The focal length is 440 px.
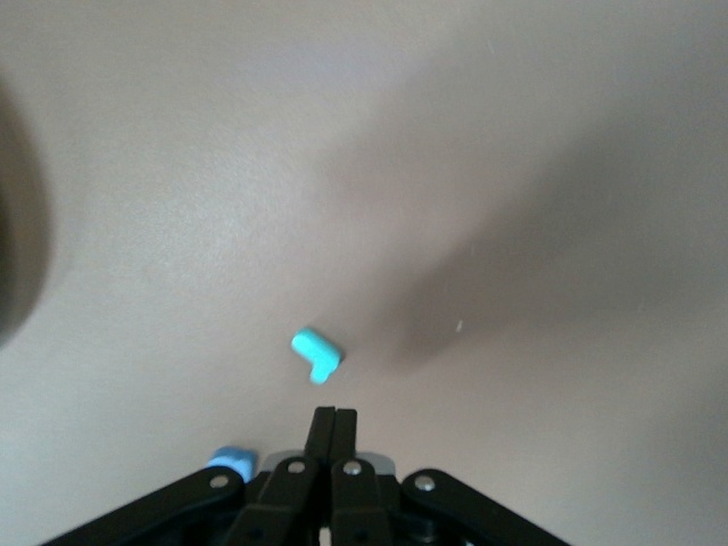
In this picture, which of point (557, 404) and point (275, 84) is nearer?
point (275, 84)

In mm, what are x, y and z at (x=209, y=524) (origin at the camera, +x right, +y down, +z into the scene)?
(-37, 59, 103)

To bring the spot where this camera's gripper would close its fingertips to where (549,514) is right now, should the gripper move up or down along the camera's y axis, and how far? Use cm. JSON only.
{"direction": "down", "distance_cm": 7.1}

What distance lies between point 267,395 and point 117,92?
0.157m

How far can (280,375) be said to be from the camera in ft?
0.730

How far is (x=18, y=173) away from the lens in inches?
7.96

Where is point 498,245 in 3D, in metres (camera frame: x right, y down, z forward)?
(0.061, -0.014, 0.202)

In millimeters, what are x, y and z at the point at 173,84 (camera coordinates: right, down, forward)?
(-84, -83, 190)

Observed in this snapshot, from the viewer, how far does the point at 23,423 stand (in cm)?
23.5

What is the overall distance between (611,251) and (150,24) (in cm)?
22.6

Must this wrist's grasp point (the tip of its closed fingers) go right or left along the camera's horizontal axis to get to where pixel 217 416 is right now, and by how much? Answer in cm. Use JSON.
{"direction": "left", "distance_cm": 6.7}

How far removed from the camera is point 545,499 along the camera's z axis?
9.24 inches

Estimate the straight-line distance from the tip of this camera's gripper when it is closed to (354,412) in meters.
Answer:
0.016

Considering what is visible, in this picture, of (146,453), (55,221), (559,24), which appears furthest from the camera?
(146,453)

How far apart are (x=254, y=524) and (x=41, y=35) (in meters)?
0.216

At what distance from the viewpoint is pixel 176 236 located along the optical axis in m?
0.207

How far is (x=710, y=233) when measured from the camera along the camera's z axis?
19.7cm

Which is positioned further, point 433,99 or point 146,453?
point 146,453

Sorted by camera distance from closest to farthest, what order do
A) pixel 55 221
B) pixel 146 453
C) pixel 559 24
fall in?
pixel 559 24, pixel 55 221, pixel 146 453

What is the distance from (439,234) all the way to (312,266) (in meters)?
0.061

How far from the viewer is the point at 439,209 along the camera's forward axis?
0.654 ft

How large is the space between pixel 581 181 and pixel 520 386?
102 mm

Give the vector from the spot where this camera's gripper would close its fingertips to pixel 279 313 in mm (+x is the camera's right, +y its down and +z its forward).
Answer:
(-32, -41, 51)

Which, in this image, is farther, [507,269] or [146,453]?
[146,453]

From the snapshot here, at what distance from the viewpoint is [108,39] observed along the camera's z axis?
187mm

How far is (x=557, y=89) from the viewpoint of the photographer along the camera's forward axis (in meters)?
0.185

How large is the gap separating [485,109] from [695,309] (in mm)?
138
